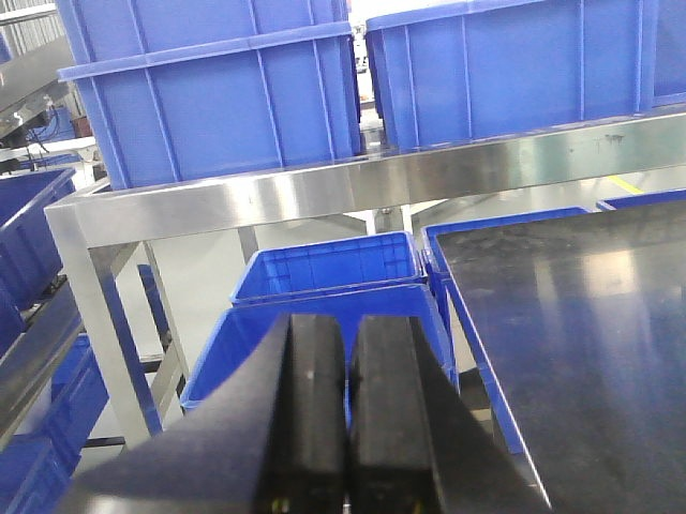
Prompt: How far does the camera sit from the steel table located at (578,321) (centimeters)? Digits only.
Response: 40.7

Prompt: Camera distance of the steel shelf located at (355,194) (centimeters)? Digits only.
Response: 61.2

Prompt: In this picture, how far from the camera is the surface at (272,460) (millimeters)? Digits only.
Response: 71

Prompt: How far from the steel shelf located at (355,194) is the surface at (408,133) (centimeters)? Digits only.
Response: 11.0

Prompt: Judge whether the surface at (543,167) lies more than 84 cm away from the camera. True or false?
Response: False

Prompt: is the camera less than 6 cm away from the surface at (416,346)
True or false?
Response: False

